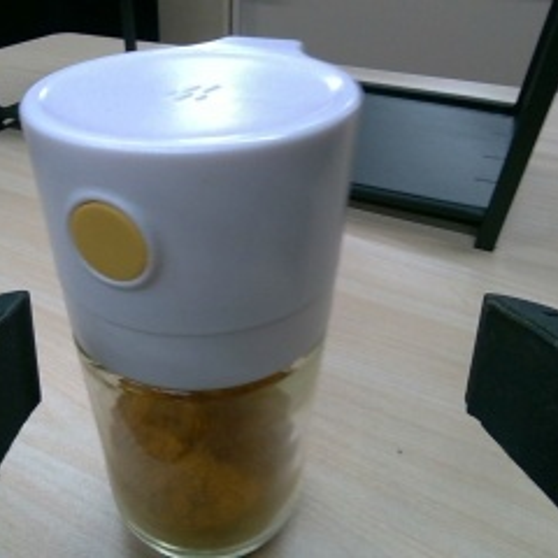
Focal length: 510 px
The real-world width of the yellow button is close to 1.6 centimeters.
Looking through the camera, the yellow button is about 8.9 centimeters away.
